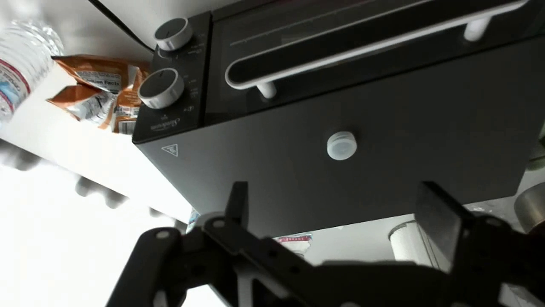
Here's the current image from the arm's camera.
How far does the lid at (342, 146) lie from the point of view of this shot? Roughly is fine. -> about 28 cm
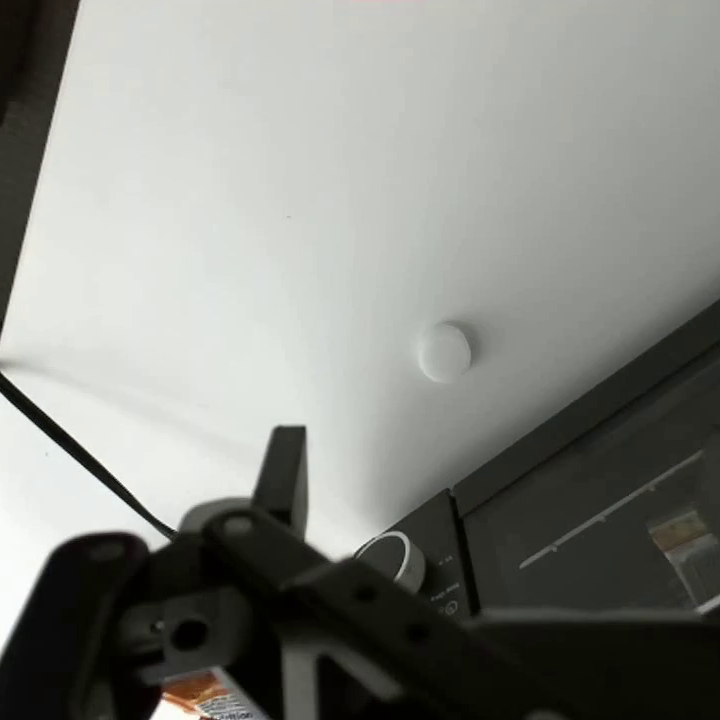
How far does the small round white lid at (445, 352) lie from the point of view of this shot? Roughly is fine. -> about 37 cm
